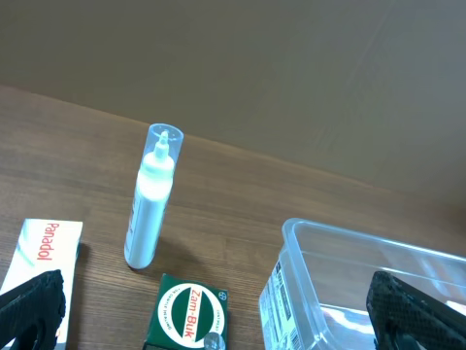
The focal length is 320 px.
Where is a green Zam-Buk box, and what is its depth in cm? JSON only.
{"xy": [190, 311], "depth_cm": 25.4}
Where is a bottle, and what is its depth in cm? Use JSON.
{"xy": [164, 139], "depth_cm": 25.6}
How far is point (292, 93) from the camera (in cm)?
58.4
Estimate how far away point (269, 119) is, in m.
0.608
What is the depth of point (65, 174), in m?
0.400
